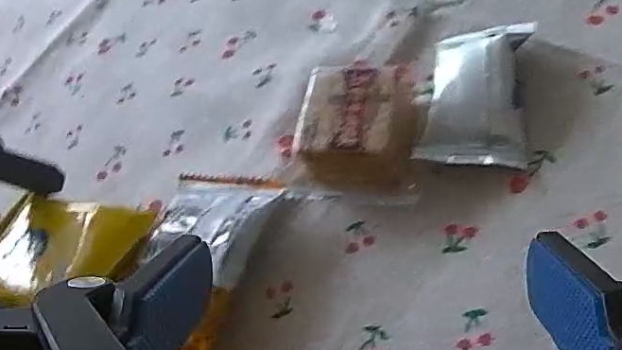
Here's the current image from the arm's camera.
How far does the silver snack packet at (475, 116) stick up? 16 mm.
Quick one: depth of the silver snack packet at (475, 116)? 236 mm.
